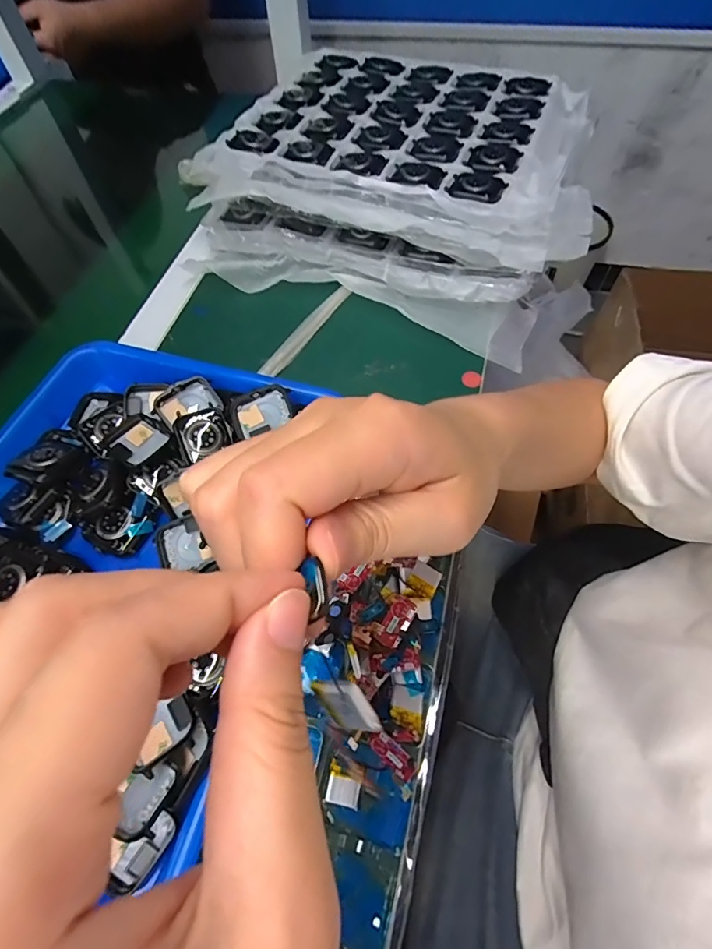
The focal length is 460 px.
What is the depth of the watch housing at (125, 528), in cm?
30.4
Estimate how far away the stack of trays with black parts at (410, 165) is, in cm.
45.4
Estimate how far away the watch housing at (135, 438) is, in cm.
31.8
